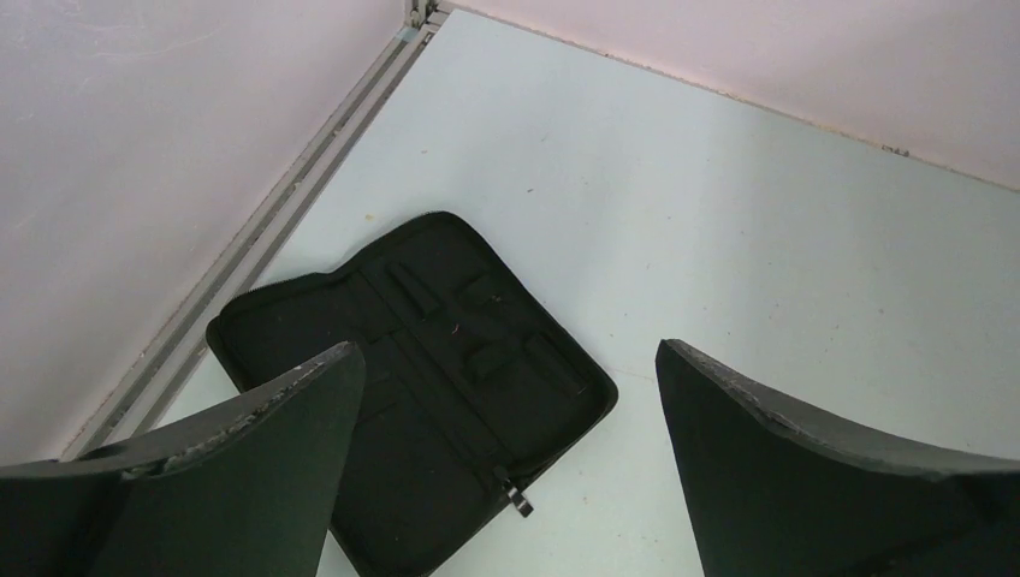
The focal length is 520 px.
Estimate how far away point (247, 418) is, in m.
0.089
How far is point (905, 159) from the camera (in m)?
0.603
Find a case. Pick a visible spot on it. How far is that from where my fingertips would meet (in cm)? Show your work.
Where the fingertips would meet: at (508, 355), depth: about 14.9 cm
Case: at (490, 391), depth: about 37.6 cm
Forward = object depth - fingertip depth = 37.6 - 14.9 = 22.7 cm
Right of the fingertips: about -1.6 cm
Down from the fingertips: about 5.5 cm
Straight-line distance = sqrt(forward^2 + right^2 + down^2) = sqrt(22.7^2 + (-1.6)^2 + 5.5^2) = 23.4 cm
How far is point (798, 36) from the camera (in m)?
0.562
